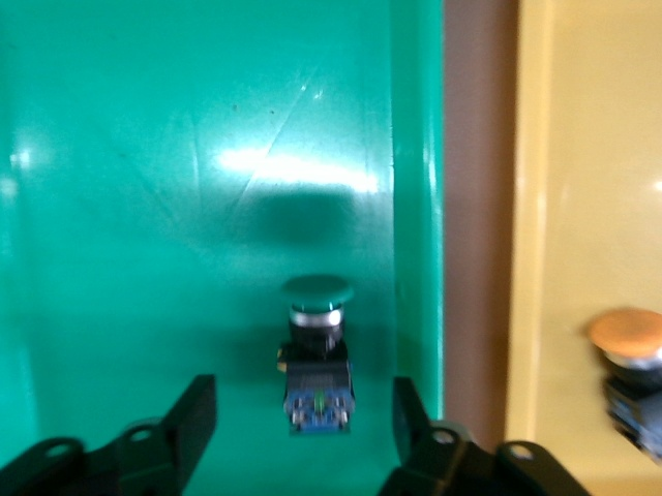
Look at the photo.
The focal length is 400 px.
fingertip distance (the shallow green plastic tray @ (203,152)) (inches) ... 5.3
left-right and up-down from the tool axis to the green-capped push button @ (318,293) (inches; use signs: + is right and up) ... 0.1, 1.2
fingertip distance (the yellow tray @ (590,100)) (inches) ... 8.4
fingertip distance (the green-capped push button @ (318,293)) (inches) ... 2.5
